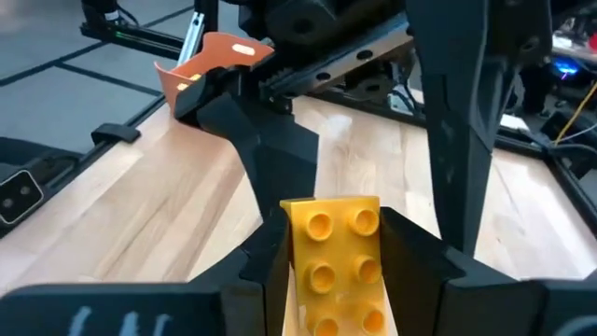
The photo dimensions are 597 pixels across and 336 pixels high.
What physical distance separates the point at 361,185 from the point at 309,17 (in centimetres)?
35.7

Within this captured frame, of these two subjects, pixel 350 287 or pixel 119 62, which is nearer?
pixel 350 287

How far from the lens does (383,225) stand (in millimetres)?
93

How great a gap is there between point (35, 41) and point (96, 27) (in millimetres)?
2495

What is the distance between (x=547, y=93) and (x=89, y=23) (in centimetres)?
330.4

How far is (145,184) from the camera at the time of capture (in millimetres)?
382

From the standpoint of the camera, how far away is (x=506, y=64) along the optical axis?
10.5cm

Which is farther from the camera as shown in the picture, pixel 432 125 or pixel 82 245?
pixel 82 245

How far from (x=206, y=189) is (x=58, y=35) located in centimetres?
312.8

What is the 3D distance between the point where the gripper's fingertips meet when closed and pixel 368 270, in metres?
0.021

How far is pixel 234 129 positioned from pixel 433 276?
0.332ft

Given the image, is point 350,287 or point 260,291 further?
point 350,287

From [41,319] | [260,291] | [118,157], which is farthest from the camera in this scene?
[118,157]

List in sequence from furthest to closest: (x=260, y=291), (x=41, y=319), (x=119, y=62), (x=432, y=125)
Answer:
1. (x=119, y=62)
2. (x=432, y=125)
3. (x=260, y=291)
4. (x=41, y=319)

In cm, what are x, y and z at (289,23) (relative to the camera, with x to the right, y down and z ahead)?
(-0.4, -5.6, 11.6)

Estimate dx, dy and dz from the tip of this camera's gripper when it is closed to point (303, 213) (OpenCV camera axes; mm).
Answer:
(-10, -4, -10)

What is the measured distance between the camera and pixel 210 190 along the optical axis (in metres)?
0.393

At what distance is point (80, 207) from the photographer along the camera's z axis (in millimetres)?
340

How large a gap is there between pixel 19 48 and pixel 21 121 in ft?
3.381

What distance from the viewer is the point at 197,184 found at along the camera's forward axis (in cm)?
39.7

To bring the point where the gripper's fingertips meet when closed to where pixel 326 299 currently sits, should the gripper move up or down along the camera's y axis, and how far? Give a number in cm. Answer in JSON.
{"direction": "down", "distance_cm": 2.4}

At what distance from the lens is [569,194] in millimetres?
517

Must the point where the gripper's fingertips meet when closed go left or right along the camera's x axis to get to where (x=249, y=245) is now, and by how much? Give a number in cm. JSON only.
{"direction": "left", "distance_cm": 2.3}

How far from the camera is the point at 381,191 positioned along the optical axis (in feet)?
1.465

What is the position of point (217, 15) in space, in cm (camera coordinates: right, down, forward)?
(-16.3, -30.5, 59.5)

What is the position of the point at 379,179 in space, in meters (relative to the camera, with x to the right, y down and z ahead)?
(0.121, 0.015, 0.465)

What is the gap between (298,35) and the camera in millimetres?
119
